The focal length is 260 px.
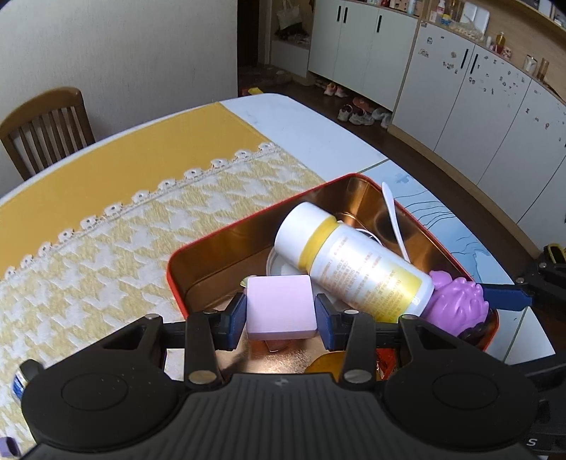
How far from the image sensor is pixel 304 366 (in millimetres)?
180

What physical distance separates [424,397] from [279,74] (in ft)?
9.08

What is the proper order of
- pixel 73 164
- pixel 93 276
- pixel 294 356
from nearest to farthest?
pixel 294 356
pixel 93 276
pixel 73 164

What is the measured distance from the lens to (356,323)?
9.1 cm

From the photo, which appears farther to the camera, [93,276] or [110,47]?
[110,47]

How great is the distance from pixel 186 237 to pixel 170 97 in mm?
1003

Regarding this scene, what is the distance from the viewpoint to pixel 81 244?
0.23 metres

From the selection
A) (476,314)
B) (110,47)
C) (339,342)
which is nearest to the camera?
(339,342)

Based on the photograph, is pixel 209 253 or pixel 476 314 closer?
pixel 476 314

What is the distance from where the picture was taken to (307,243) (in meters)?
0.17

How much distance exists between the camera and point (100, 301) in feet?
0.65

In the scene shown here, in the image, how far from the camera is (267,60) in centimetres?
248.8

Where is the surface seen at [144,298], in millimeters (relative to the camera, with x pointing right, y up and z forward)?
(-118, -54, 205)

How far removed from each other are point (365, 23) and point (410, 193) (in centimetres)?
194.9

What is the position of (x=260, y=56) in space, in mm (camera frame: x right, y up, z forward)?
(-232, 2013, 2487)

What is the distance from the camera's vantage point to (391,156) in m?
1.65

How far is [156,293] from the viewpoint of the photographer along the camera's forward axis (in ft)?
0.69

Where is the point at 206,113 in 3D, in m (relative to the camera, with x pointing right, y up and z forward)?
(-0.124, 0.203, 0.396)

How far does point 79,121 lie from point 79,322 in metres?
0.77

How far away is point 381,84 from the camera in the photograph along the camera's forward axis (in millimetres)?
1667

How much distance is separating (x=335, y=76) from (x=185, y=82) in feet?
5.07

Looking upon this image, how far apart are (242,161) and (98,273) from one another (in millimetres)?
212

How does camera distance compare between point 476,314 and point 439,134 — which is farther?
point 439,134
